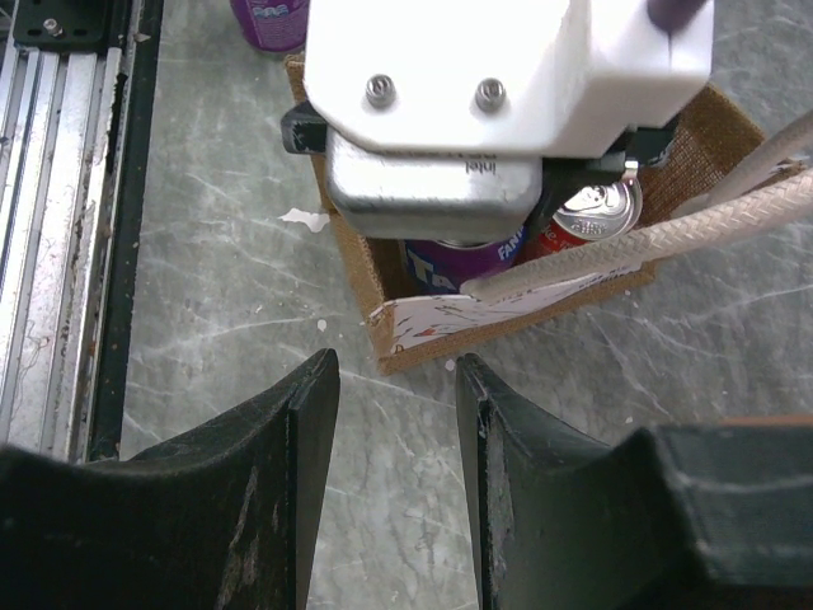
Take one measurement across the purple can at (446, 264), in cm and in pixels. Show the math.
Actual size ≈ 5.5 cm
Edges: (407, 269), (516, 256)
Size in pixels = sqrt((516 - 407)^2 + (269 - 256)^2) = 110 px
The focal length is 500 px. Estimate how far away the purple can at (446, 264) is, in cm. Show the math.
Distance = focal length * actual size / size in pixels = 500 * 5.5 / 110 = 25.0 cm
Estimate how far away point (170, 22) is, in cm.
41.7
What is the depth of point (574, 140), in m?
0.09
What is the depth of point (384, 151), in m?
0.09
